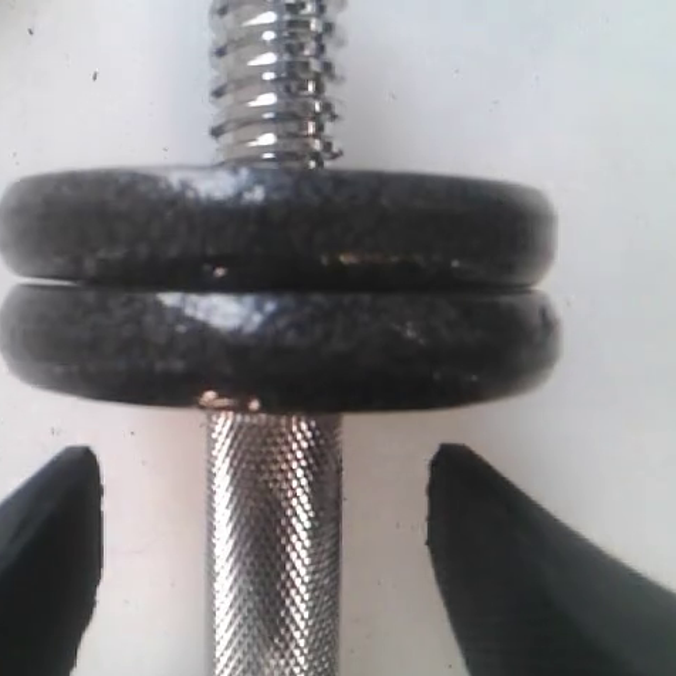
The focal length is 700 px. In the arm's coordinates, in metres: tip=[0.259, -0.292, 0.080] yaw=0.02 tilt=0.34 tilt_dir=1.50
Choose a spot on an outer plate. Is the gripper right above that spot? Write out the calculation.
Outer plate: pixel (235, 227)
Spot straight below the gripper: (265, 495)
Offset right in the image: about -0.005 m
Offset up in the image: about 0.042 m
Image right, in the arm's axes = (cos(yaw), sin(yaw)) = (cos(0.02), sin(0.02)) = (1.000, 0.020)
Image up, in the arm's axes = (-sin(yaw), cos(yaw)) = (-0.020, 1.000)
Move = offset right * image right + offset up * image up = -0.005 * (1.000, 0.020) + 0.042 * (-0.020, 1.000) = (-0.006, 0.042) m
New position = tip + move = (0.259, -0.292) + (-0.006, 0.042) = (0.253, -0.250) m
Length of the move = sqrt((-0.006)^2 + 0.042^2) = 0.042 m
Lined up (within 0.02 m)? 0.042 >= 0.02, so no
